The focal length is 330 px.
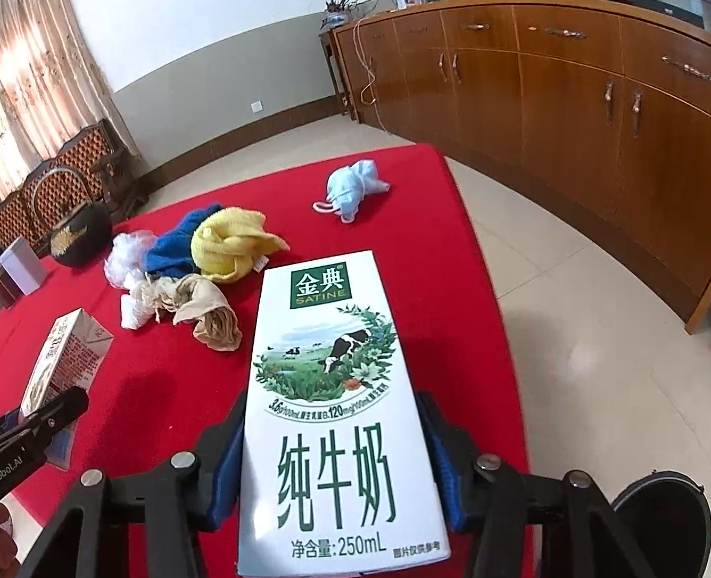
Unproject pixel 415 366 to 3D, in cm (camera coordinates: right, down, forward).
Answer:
(3.4, 4.3, 17.8)

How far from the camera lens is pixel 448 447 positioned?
79mm

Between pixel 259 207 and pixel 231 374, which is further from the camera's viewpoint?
pixel 259 207

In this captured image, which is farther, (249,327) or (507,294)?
(507,294)

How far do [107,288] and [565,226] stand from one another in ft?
4.04

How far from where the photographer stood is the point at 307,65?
2.23 meters

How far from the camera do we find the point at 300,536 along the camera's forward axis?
6.1 cm

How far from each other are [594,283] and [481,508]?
95.6cm

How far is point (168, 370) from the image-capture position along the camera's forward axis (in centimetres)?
21.7

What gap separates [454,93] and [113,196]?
211.3 centimetres

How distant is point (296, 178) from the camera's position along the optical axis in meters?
0.43

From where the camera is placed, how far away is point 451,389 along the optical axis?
0.531ft

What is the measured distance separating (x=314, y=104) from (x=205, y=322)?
2805 mm

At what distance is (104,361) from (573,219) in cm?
122.8

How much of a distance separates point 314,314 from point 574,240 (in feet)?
3.53

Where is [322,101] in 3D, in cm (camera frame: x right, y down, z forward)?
(-25.6, -162.5, 249.3)

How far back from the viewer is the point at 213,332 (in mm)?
205

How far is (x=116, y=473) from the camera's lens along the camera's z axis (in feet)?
0.51

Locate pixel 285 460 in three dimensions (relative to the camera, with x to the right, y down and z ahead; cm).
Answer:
(-1.8, 4.6, 7.8)

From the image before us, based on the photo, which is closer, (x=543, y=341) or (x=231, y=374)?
(x=231, y=374)

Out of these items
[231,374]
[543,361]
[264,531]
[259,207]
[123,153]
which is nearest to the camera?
[264,531]

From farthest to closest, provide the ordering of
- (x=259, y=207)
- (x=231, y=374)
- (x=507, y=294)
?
(x=507, y=294)
(x=259, y=207)
(x=231, y=374)

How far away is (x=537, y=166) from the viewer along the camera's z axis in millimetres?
963
